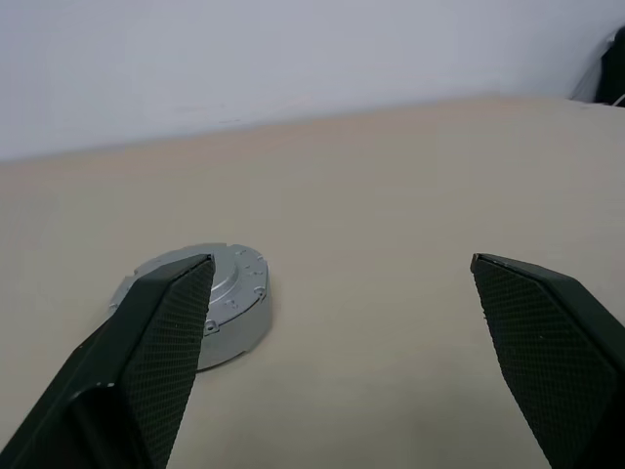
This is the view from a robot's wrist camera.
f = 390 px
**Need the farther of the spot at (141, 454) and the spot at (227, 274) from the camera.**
spot at (227, 274)

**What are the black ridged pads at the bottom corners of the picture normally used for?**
They are used to grip and hold objects.

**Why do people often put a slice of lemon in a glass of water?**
It gives the water a fresh, slightly tangy flavour.

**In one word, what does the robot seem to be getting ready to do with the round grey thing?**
Grasping

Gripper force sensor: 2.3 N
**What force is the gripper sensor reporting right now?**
2.3 N

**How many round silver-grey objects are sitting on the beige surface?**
Just one

